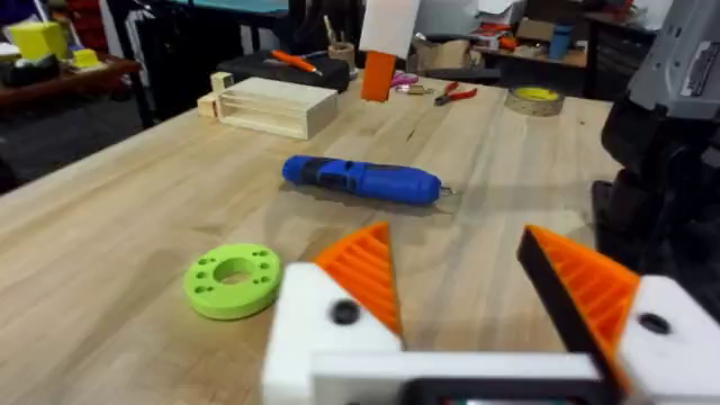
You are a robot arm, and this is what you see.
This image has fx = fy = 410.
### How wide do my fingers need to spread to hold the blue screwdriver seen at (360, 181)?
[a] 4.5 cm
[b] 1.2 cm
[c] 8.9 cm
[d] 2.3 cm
a

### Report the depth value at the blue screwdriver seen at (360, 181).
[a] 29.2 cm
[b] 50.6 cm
b

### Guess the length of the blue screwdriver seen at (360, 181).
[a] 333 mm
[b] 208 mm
b

